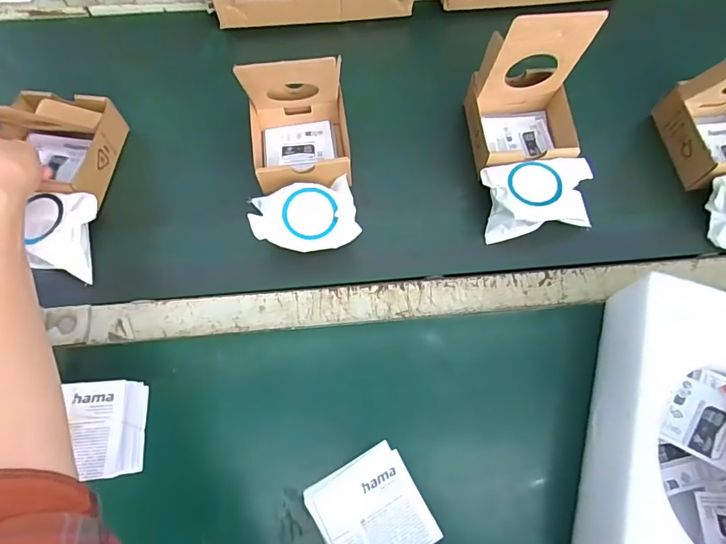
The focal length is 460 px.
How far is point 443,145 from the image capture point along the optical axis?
0.545 metres

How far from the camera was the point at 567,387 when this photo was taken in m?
0.429

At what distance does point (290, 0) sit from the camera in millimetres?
555

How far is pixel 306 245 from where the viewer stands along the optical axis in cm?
44.8

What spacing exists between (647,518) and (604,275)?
22.6 centimetres

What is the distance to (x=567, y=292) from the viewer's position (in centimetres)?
45.6

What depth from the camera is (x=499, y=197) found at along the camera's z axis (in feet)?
1.509

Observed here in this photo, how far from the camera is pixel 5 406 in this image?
250mm

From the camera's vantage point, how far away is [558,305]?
1.480 feet

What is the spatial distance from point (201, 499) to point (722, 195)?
0.572 m

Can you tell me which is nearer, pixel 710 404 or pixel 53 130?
pixel 710 404

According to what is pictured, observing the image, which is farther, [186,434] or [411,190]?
[411,190]

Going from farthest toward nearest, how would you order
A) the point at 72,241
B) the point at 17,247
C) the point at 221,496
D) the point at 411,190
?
the point at 411,190
the point at 72,241
the point at 221,496
the point at 17,247

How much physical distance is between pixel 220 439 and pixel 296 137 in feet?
1.055

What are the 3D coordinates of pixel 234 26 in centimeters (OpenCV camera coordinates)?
(-15.8, -30.3, 56.3)

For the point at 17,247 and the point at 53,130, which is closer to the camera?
the point at 17,247

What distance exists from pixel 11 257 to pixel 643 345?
467 millimetres

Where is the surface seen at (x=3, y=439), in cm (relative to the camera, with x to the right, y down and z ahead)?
(-18.4, 8.6, 24.0)

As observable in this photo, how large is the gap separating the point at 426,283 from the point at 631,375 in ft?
0.626

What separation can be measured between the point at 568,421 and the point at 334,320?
0.233 m

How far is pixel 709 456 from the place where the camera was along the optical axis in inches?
13.27

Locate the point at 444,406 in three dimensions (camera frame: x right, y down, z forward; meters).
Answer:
(0.076, 0.124, 0.424)

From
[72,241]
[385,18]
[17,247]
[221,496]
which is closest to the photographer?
[17,247]
